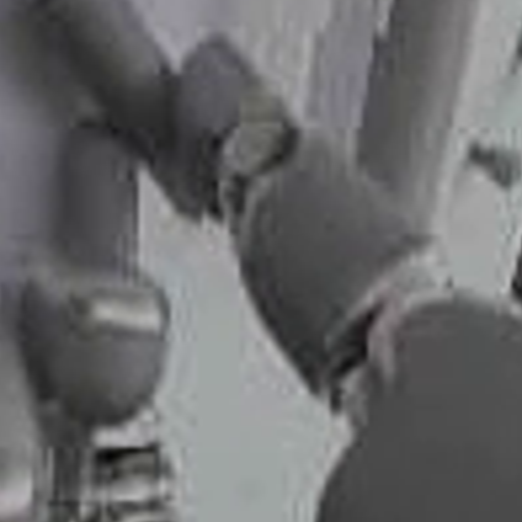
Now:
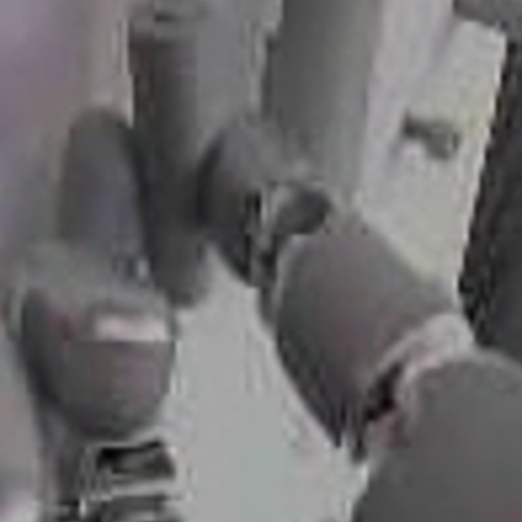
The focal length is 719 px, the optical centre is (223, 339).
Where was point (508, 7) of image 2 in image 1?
out of view
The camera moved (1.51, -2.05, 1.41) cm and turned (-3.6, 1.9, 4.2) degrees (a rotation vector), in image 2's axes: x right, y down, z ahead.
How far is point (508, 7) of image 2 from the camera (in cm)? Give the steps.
Match in image 1: out of view, so can't triangulate
Depth ≈ 24.2 cm
